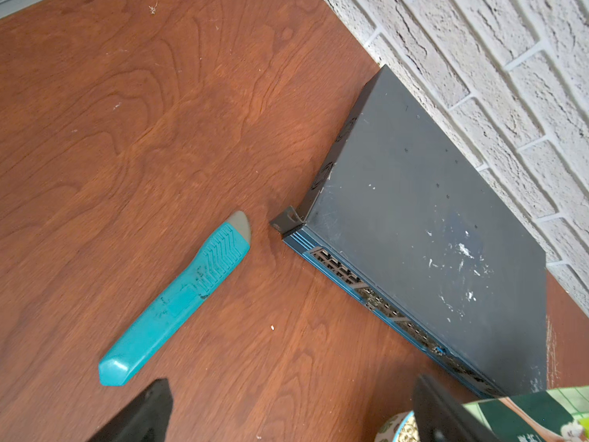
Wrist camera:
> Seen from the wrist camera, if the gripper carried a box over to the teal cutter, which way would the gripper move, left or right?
left
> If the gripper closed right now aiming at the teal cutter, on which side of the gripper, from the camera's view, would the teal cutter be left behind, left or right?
left
